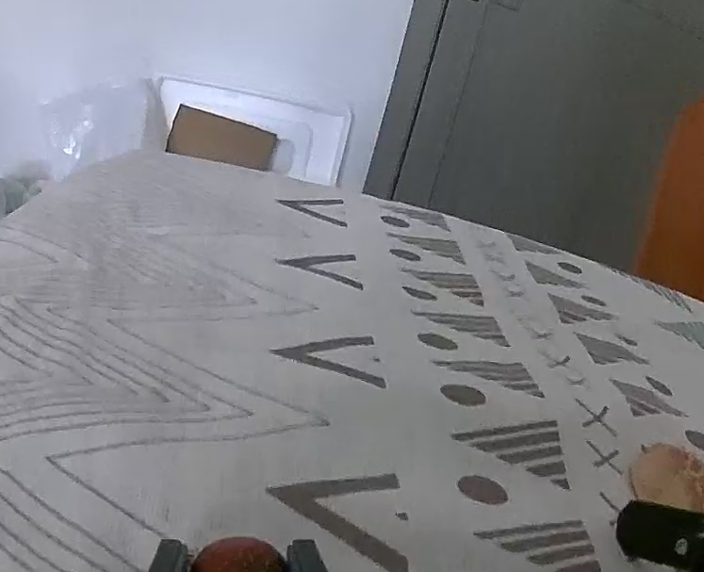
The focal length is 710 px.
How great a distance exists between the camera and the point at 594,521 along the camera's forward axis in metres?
0.236

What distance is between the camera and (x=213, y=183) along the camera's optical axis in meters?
0.436

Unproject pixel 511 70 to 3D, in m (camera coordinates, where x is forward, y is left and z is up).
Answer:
(1.605, -0.389, 0.521)

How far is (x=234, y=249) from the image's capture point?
35.1 centimetres

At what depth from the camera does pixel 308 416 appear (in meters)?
0.241

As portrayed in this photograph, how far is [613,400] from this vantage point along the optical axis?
312 millimetres

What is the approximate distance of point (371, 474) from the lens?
0.222 metres

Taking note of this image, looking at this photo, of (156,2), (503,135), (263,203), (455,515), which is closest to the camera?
(455,515)

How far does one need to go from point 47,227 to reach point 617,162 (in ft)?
5.345

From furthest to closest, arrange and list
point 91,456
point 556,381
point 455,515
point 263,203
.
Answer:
point 263,203
point 556,381
point 455,515
point 91,456

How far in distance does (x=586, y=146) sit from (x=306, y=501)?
5.415 feet

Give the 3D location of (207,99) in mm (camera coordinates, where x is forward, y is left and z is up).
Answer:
(1617, 331, 453)

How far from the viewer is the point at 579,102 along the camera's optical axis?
5.356ft

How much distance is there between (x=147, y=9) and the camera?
1.540 metres

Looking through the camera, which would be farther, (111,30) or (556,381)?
(111,30)

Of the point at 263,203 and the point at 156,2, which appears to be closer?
the point at 263,203

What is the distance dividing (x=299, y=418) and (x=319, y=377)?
30 millimetres

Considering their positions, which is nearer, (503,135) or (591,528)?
(591,528)

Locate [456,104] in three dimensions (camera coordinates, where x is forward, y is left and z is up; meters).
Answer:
(1.640, -0.257, 0.438)

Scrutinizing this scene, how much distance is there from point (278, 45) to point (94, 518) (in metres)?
1.559

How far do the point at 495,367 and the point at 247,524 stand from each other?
0.157 meters

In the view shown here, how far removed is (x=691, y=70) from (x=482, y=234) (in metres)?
1.461

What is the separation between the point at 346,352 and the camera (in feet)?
0.941
